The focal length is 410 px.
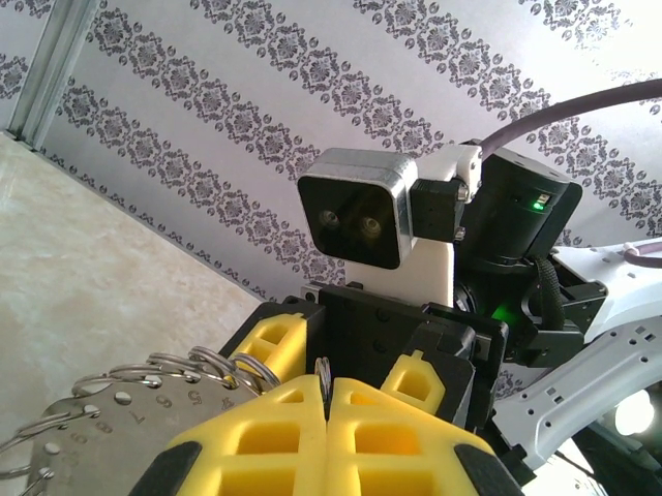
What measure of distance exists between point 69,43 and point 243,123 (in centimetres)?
29.1

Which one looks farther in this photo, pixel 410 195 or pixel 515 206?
pixel 515 206

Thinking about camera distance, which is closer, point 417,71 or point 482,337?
point 482,337

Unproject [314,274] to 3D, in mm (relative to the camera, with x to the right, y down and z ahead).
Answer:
(-16, 41, 731)

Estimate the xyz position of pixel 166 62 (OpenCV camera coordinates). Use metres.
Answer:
(-0.249, -0.298, 0.635)

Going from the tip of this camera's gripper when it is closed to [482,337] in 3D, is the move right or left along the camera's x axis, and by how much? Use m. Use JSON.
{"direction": "right", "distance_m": 0.063}

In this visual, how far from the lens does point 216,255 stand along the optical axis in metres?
0.736

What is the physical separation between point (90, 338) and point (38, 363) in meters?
0.055

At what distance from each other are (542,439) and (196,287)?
0.459 m

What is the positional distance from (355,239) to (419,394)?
0.062 meters

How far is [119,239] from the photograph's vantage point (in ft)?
1.854

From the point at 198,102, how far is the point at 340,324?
1.900ft

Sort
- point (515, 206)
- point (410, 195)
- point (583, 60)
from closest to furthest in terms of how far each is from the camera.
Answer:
point (410, 195)
point (515, 206)
point (583, 60)

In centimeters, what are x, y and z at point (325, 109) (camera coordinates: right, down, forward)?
(0.2, -22.4, 63.9)

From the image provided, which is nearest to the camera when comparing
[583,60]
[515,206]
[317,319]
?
[317,319]

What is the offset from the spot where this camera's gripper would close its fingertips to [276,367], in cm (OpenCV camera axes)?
(-1.9, 1.0, 6.2)

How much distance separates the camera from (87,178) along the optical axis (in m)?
0.708

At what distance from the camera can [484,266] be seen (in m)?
0.222

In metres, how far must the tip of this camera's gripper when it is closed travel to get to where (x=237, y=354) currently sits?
0.065

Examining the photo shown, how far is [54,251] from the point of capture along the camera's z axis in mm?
469

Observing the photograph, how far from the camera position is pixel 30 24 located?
0.577m

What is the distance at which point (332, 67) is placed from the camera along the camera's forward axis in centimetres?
61.8

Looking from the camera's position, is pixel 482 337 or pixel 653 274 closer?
pixel 482 337

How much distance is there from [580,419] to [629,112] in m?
0.478

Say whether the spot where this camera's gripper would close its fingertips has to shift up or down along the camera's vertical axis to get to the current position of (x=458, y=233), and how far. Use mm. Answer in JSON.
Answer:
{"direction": "up", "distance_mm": 41}

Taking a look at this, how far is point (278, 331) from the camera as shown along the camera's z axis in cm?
17.1

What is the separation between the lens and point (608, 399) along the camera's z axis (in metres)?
0.395
